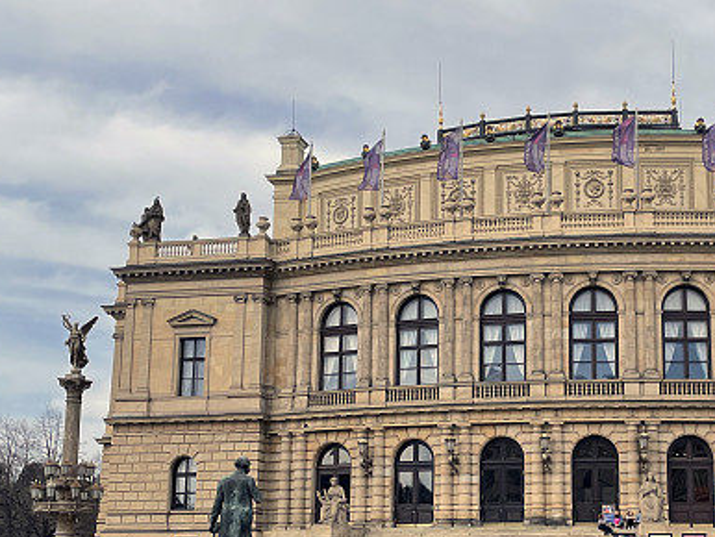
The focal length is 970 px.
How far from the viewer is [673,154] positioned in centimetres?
5024

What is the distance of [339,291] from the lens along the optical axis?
163 ft

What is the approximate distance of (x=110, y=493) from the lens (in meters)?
49.6

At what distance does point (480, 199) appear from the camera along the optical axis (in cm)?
5278

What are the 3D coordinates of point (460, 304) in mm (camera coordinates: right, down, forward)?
(4931, 1722, 46544)

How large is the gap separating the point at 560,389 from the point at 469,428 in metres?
4.58

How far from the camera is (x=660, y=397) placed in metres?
42.4

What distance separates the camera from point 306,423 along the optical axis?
48025 millimetres

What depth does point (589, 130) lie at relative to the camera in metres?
52.6

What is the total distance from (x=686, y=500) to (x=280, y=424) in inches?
789

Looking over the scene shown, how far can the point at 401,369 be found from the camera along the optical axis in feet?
156

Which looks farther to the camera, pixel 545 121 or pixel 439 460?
pixel 545 121

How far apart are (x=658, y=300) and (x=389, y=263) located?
1320 cm

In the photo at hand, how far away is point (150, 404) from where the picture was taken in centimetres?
5036

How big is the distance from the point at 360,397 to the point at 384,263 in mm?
6716

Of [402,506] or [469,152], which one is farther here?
[469,152]

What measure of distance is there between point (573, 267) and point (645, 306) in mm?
3847

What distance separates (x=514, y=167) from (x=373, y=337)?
495 inches

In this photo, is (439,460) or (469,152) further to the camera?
(469,152)

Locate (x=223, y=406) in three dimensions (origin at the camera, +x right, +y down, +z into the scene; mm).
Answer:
(-6628, 6924, 49373)

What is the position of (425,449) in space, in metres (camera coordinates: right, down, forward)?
(3.18, 8.55, 45.61)
